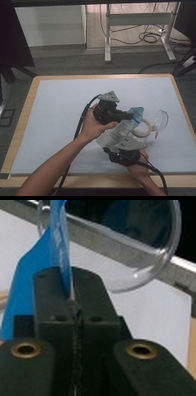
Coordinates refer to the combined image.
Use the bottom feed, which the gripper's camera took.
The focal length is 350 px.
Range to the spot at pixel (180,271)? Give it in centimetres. 169.7
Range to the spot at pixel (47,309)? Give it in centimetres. 9.2
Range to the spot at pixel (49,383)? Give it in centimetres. 6.6
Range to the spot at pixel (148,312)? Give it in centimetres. 39.0
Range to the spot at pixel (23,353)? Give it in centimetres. 7.8
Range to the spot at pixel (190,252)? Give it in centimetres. 140.9
